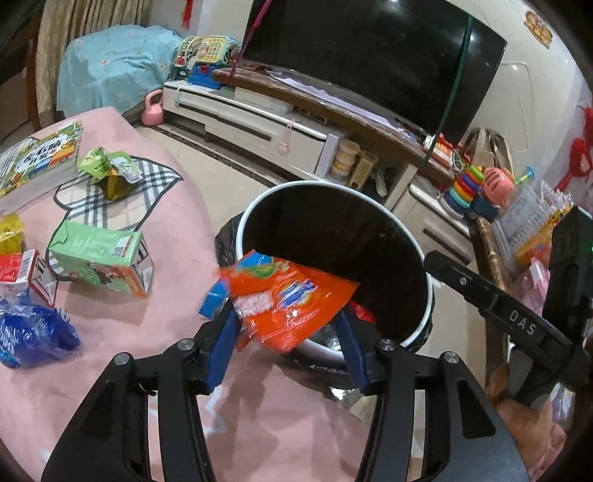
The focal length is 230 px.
- the point at column 338, row 86 z distance from camera: 878 millimeters
- the point at column 194, row 89 z distance from camera: 1038 millimeters
- the point at column 229, row 415 z distance from camera: 118 millimeters
- the point at column 201, row 378 z distance from camera: 63 millimeters
